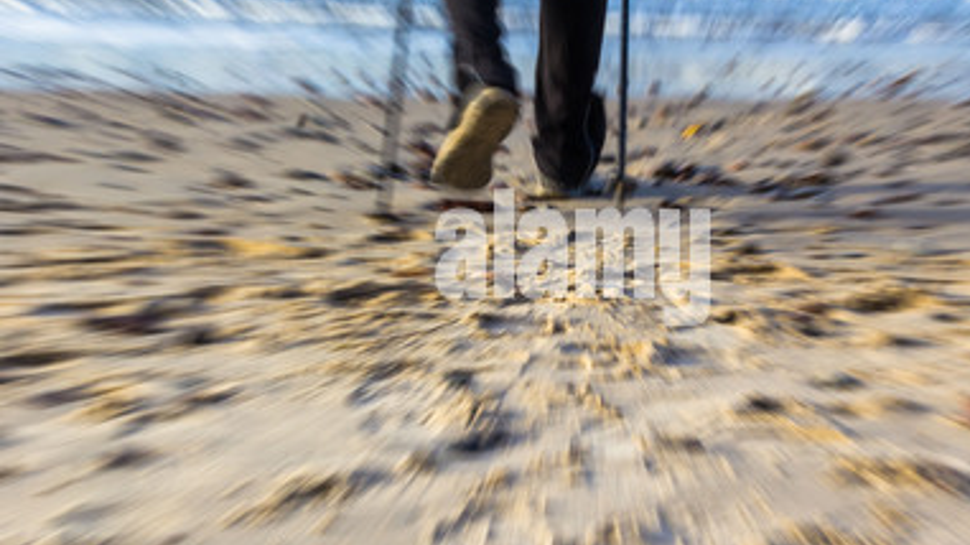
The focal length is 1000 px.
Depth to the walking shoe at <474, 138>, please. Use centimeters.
228.2
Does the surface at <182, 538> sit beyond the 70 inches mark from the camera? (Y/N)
N
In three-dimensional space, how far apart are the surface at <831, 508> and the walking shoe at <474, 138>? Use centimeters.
142.1
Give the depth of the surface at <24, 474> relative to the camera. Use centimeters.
113.2
